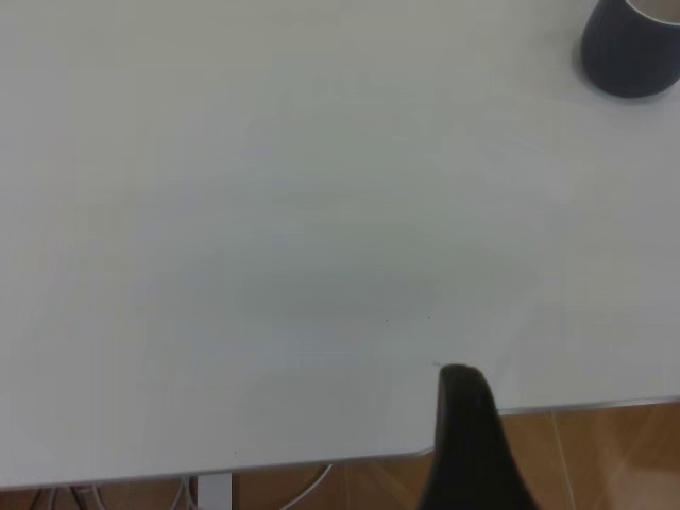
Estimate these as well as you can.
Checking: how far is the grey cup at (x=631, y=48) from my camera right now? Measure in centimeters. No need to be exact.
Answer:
46 centimeters or so.
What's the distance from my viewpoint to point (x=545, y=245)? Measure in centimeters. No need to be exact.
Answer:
About 46 centimeters.
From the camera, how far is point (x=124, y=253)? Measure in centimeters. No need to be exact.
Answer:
Looks like 46 centimeters.
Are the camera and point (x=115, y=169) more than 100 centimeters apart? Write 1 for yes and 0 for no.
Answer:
0
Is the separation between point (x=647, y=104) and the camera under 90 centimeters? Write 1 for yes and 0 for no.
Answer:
1
